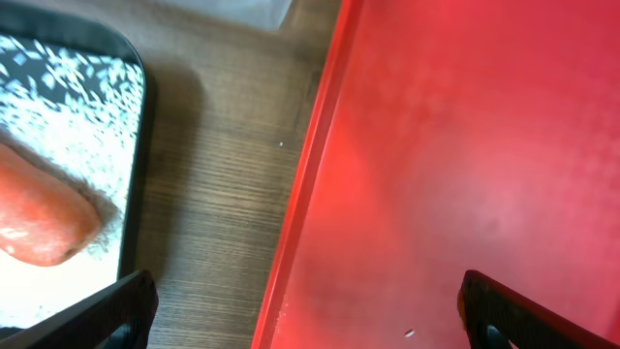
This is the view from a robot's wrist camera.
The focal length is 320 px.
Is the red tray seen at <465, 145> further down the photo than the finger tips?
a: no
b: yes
a

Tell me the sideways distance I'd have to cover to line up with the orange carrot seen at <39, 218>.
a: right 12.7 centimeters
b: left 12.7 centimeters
b

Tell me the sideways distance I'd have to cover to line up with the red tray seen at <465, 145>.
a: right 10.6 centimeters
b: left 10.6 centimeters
a

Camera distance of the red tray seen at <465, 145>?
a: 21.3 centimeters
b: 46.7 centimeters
a

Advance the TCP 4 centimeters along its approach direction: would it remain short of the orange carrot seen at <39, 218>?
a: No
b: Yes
b

